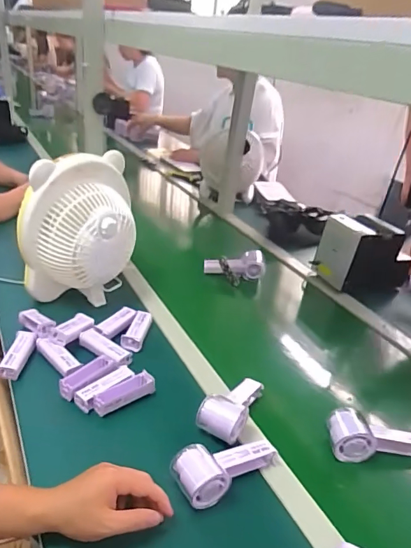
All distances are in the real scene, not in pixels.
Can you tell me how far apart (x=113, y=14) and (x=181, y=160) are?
106.5 centimetres

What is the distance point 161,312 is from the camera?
0.924 m

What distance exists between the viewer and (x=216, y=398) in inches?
24.89

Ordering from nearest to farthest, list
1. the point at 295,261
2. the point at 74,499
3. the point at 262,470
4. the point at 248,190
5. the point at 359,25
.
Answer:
the point at 74,499
the point at 359,25
the point at 262,470
the point at 295,261
the point at 248,190

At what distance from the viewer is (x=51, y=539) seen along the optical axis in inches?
17.48

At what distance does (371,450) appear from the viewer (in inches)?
24.39

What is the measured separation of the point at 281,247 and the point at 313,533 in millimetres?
922

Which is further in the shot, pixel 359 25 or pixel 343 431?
pixel 343 431

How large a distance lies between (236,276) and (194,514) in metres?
0.684

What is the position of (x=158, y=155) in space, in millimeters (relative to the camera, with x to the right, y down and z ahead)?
(-240, -536, 2206)

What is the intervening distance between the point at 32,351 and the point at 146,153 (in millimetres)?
1577

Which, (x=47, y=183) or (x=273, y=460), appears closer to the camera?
(x=273, y=460)

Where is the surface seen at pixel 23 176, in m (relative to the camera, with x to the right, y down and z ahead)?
(-0.630, -0.322, 1.524)

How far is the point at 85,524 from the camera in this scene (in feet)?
1.382

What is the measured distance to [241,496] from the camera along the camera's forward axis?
543 mm

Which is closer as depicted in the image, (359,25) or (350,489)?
(359,25)

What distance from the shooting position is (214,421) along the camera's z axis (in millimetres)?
617

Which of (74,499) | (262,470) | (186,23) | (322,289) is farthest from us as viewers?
(322,289)

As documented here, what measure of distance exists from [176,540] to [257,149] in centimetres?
137.0

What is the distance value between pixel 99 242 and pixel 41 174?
0.495 feet

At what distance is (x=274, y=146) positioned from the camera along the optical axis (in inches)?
78.96

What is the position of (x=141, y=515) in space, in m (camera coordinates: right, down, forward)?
(-0.071, 0.271, 0.452)

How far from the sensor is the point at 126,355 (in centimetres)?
74.8
